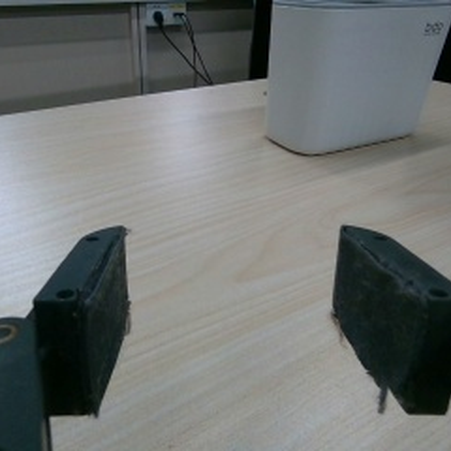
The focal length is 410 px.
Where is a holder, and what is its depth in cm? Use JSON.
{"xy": [346, 85], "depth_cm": 30.8}
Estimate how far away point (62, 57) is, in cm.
144.2
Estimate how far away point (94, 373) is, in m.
0.076
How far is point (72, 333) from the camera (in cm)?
7.1
